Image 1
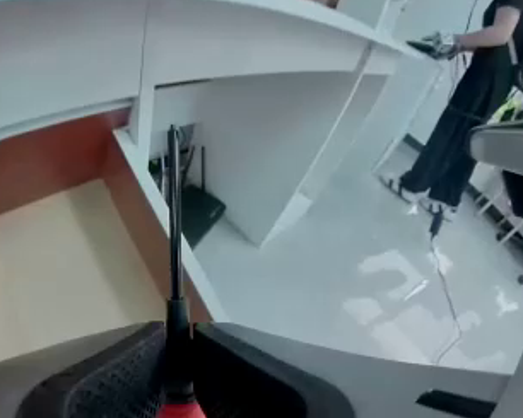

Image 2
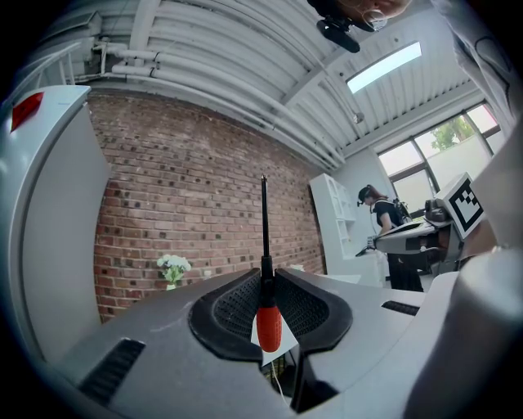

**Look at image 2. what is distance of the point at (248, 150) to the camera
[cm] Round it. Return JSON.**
{"result_cm": 126}

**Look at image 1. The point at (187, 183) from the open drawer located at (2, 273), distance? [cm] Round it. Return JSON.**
{"result_cm": 91}

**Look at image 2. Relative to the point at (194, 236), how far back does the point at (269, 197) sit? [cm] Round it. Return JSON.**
{"result_cm": 53}

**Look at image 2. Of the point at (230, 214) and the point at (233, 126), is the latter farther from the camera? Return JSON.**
{"result": true}

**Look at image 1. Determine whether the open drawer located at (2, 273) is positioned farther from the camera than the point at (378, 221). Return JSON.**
{"result": false}

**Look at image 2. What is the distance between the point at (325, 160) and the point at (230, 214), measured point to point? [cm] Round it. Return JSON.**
{"result_cm": 231}

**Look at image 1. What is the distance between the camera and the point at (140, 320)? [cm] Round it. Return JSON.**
{"result_cm": 23}

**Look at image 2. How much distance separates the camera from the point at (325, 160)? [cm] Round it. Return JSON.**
{"result_cm": 235}

